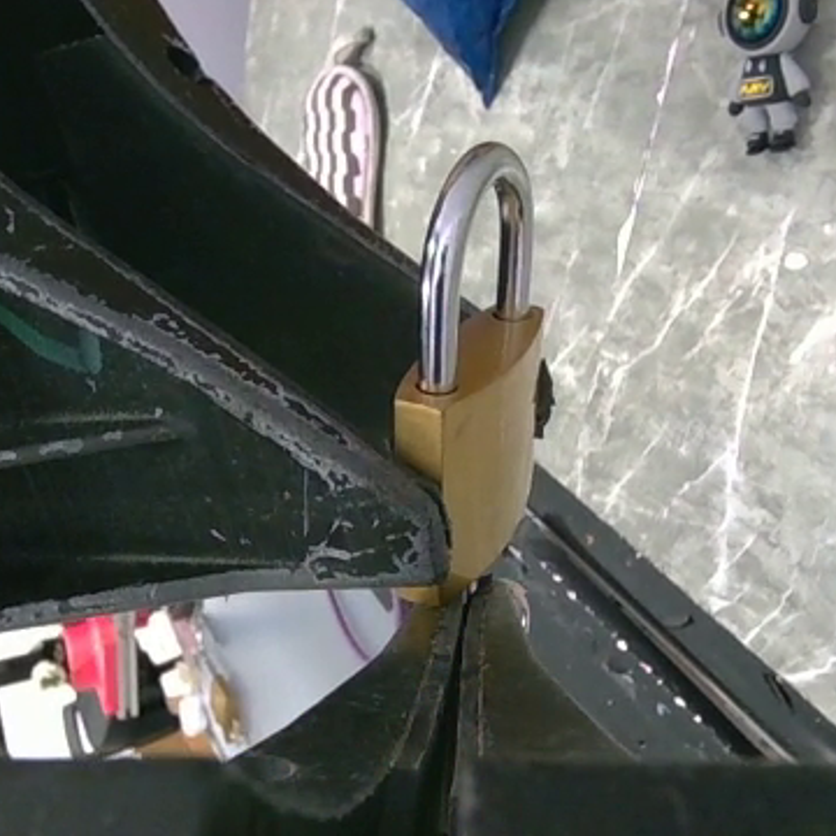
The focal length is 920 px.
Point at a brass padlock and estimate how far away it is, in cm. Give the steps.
Position in the image: (467, 405)
Opposite edges: (452, 597), (485, 146)
Apparent span = sqrt((485 - 452)^2 + (597 - 146)^2) = 452 px
Actual span ≈ 5.9 cm
Distance = focal length * actual span / apparent span = 920 * 5.9 / 452 = 12.0 cm
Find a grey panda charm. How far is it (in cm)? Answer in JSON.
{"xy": [767, 17], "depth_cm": 27.6}
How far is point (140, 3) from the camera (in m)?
0.146
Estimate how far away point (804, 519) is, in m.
0.308
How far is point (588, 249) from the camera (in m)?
0.390
